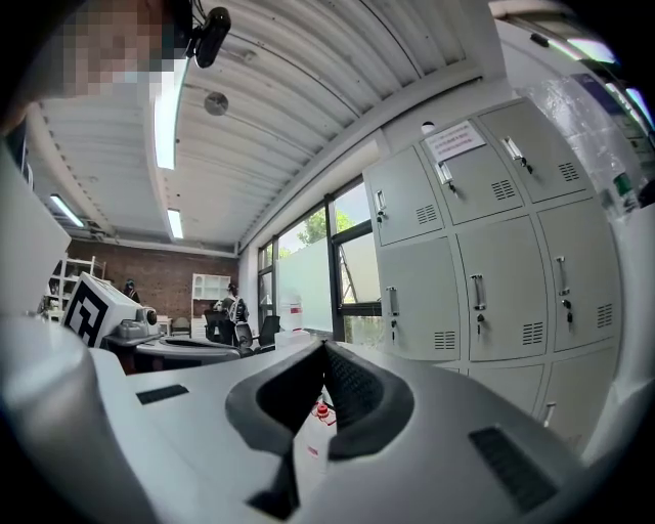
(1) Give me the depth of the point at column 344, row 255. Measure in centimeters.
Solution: Maybe 184.5 cm.
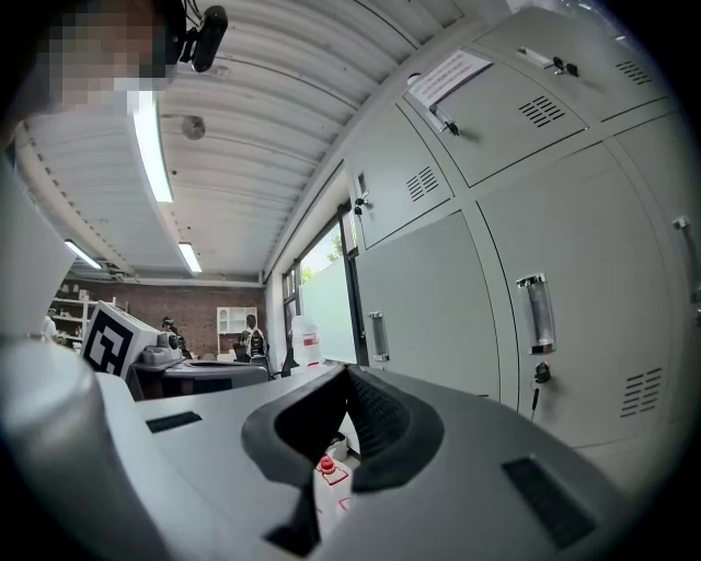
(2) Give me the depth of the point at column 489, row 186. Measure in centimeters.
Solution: Maybe 20.5 cm.
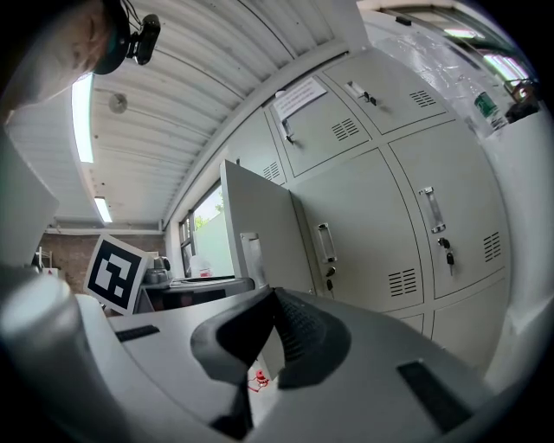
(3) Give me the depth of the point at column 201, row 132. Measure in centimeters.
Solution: Maybe 140.9 cm.
